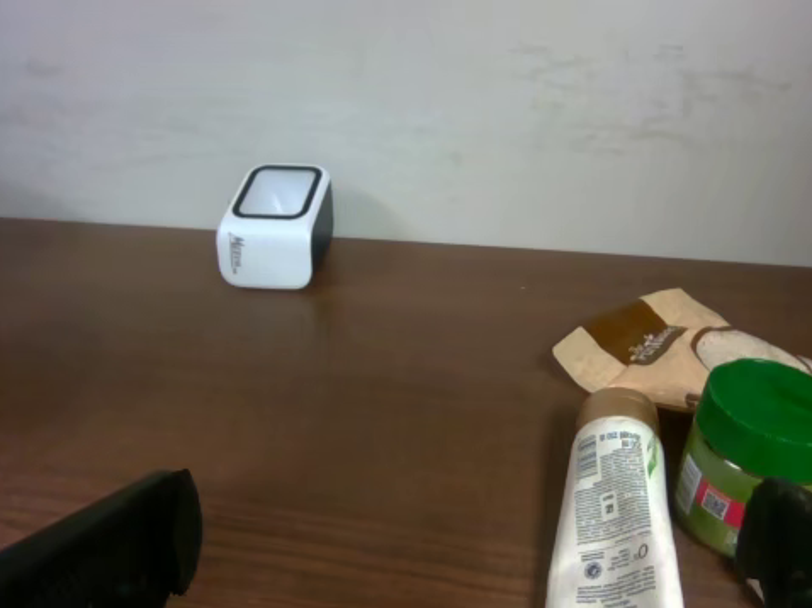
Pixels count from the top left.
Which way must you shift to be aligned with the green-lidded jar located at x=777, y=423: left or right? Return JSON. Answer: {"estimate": "right"}
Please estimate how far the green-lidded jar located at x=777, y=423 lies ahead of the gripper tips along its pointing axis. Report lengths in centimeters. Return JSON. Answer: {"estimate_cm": 13.6}
